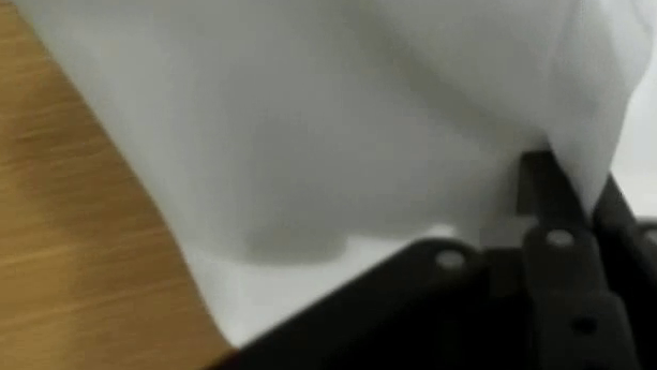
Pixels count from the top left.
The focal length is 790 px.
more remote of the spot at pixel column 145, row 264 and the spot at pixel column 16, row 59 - The spot at pixel column 145, row 264.
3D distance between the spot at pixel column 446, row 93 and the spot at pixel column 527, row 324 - 71mm.
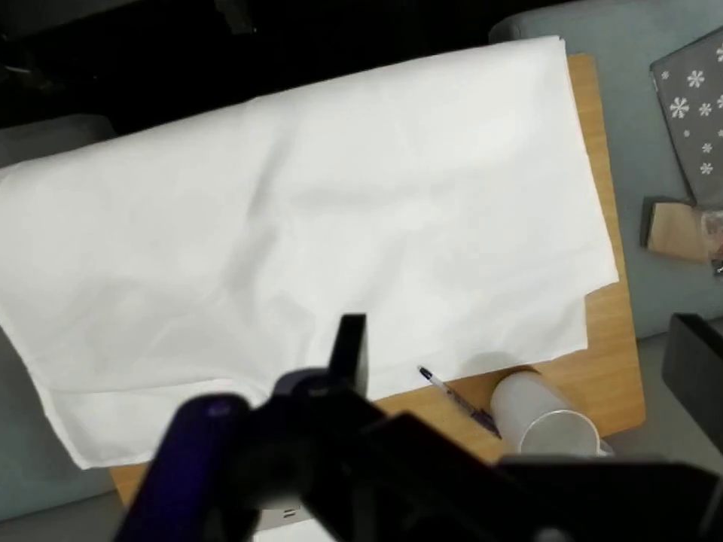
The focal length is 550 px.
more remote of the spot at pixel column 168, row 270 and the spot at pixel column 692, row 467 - The spot at pixel column 168, row 270.
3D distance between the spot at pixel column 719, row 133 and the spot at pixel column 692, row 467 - 1067mm.
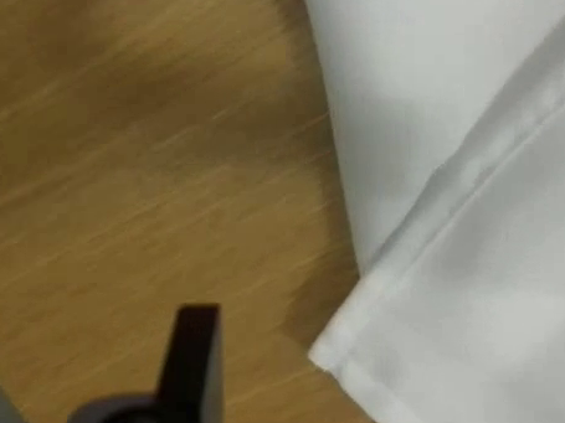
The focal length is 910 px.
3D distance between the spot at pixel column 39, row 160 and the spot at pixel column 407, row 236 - 133mm.
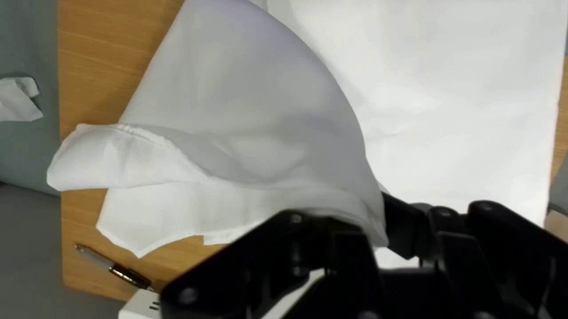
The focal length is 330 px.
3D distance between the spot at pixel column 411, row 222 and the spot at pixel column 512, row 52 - 336mm.
